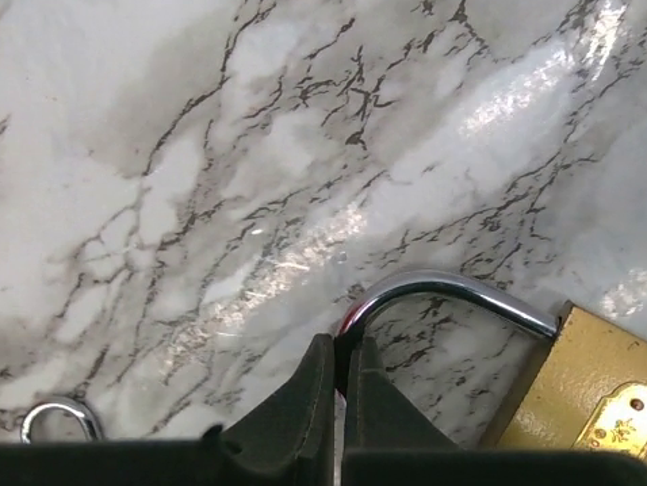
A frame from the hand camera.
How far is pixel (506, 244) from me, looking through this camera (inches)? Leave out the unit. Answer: 5.5
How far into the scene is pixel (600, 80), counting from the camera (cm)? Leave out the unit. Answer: 13.3
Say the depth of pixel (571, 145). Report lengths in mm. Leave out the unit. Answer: 136
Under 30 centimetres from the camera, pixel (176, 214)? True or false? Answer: True.
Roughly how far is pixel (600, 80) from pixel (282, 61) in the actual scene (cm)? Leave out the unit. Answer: 8.4
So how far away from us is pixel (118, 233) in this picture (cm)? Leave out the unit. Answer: 16.4
